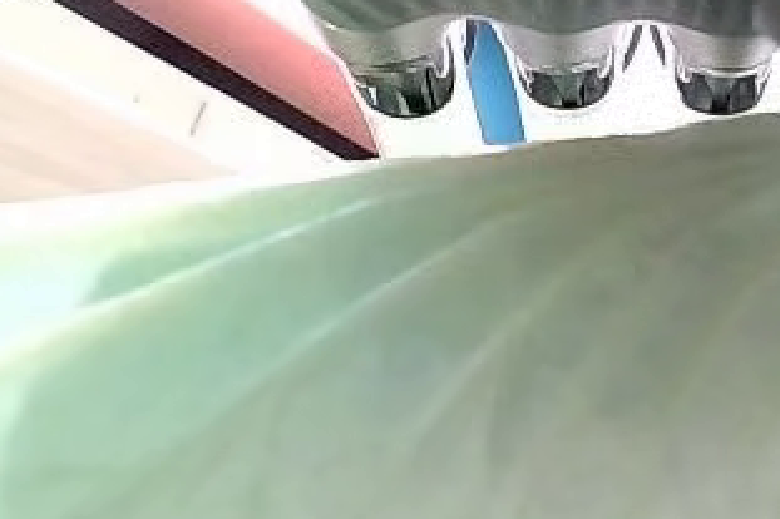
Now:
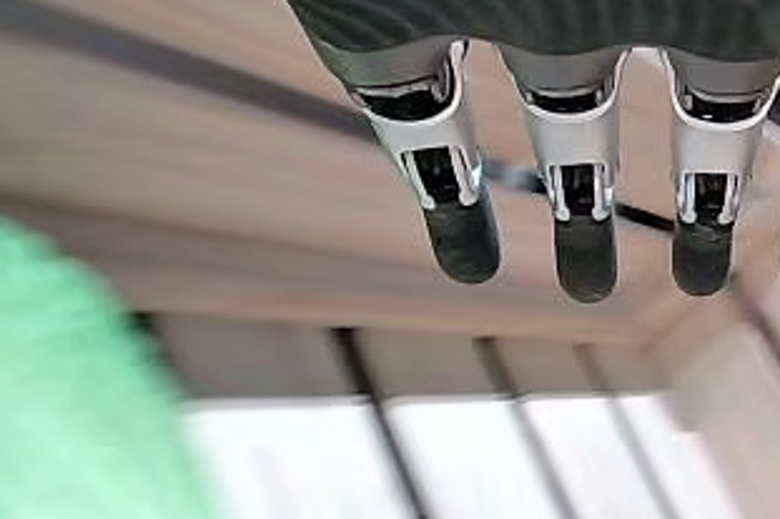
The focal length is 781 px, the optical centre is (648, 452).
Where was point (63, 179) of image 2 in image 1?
out of view
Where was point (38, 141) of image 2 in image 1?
out of view
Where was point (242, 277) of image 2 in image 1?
out of view
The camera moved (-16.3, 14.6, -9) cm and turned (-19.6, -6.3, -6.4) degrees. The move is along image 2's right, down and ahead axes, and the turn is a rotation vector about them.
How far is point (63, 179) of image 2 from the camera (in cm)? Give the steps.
Same point in image 1: out of view, so can't triangulate
Depth ≈ 22.7 cm
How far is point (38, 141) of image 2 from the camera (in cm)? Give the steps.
Same point in image 1: out of view, so can't triangulate
Depth ≈ 21.8 cm
